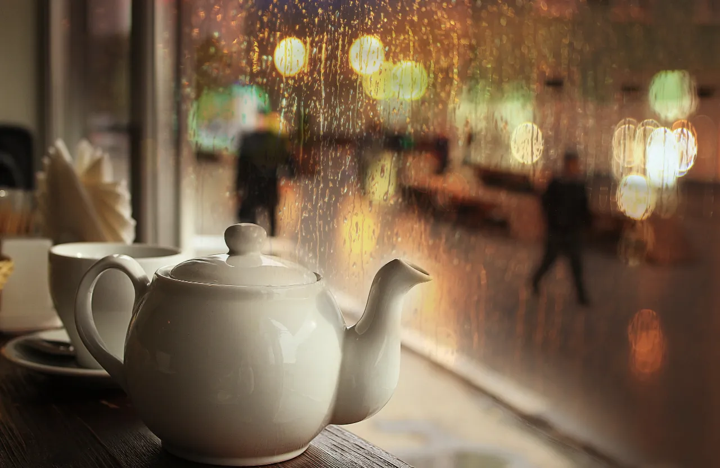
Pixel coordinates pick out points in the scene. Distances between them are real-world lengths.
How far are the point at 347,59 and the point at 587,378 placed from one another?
0.41m

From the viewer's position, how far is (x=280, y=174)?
88 cm

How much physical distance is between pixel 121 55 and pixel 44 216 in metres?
0.86

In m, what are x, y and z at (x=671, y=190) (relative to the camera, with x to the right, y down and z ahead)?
(0.17, -0.02, 0.40)

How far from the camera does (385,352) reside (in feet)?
1.63

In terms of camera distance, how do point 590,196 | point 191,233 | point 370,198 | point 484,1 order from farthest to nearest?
point 191,233 > point 370,198 > point 484,1 > point 590,196

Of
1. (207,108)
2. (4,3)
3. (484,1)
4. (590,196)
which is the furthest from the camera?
(4,3)

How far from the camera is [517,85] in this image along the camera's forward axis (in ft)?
1.68

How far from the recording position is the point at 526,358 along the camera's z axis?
0.50 metres

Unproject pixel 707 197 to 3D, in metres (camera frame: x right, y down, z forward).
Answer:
(0.18, -0.02, 0.37)

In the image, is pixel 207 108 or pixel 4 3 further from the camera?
pixel 4 3

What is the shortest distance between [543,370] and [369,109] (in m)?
0.32

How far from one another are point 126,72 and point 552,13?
1.42 m

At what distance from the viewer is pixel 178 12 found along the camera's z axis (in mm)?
1279

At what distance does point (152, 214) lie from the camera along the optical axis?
1468 mm

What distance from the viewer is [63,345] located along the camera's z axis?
2.45 ft

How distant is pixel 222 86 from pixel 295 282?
642 mm

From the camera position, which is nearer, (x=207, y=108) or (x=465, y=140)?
(x=465, y=140)

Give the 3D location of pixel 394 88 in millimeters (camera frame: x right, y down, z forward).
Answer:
(32, -135, 659)

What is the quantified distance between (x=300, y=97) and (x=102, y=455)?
0.45 m

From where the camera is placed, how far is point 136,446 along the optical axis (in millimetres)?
536

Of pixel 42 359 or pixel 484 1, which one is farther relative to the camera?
pixel 42 359

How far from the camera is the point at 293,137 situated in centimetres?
84
